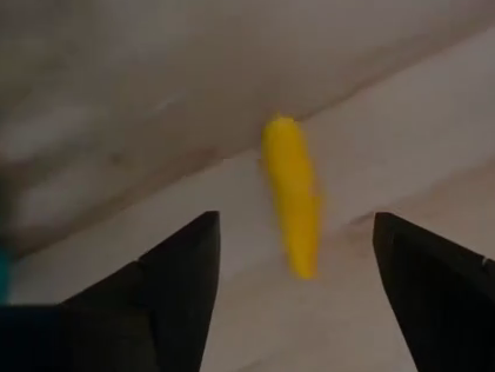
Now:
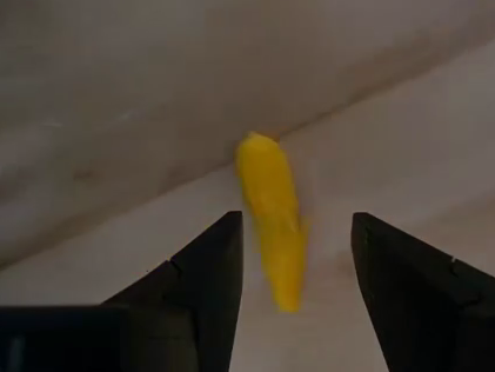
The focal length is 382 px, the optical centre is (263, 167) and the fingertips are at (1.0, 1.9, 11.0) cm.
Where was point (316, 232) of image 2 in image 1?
[331, 204]
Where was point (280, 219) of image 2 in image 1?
[299, 193]
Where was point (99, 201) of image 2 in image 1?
[136, 178]
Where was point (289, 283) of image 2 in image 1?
[306, 252]
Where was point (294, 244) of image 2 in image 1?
[310, 217]
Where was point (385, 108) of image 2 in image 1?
[391, 92]
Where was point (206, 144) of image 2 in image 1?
[236, 125]
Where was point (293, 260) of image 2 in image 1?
[309, 232]
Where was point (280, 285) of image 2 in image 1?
[298, 254]
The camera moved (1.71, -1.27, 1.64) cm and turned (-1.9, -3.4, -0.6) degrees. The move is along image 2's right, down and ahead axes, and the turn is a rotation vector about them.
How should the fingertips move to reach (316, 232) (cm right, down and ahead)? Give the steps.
In image 1: (331, 204)
Lens distortion: small
Without the rotation = (331, 204) rotated by (1.9, 3.4, 0.6) degrees = (354, 192)
Parallax in y = 192 - 232 = -40 px
Pixels from centre = 192 - 167 = 25 px
Depth = (focal length * move down - pixels from centre * move ahead) / parallax = (382 * (-1.27) - 25 * 1.64) / (-40) = (-485.14 - 41) / (-40) = -526.14 / (-40) = 13.2 cm
Right of the camera = (x - centre x) * depth / focal length = (316 - 263) * 13.2 / 382 = 1.8 cm
Down from the camera = (y - centre y) * depth / focal length = (232 - 167) * 13.2 / 382 = 2.2 cm
From the fingertips = (right, down, depth) - fingertips = (1.8, 2.2, 13.2) - (1.0, 1.9, 11.0) = (0.8, 0.3, 2.2) cm
Between the fingers? no
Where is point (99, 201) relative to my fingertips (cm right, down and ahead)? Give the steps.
In image 1: (136, 178)
Lens distortion: small
Without the rotation = (136, 178) rotated by (1.9, 3.4, 0.6) degrees = (161, 164)
Parallax in x = 161 - 99 = 62 px
Pixels from centre = 161 - 263 = -102 px
Depth = (focal length * move right - pixels from centre * move ahead) / parallax = (382 * 1.71 - (-102) * 1.64) / 62 = (653.22 - (-167.28)) / 62 = 820.5 / 62 = 13.2 cm
Right of the camera = (x - centre x) * depth / focal length = (99 - 263) * 13.2 / 382 = -5.7 cm
Down from the camera = (y - centre y) * depth / focal length = (201 - 167) * 13.2 / 382 = 1.2 cm
From the fingertips = (right, down, depth) - fingertips = (-5.7, 1.2, 13.2) - (1.0, 1.9, 11.0) = (-6.7, -0.7, 2.2) cm
Between the fingers? no
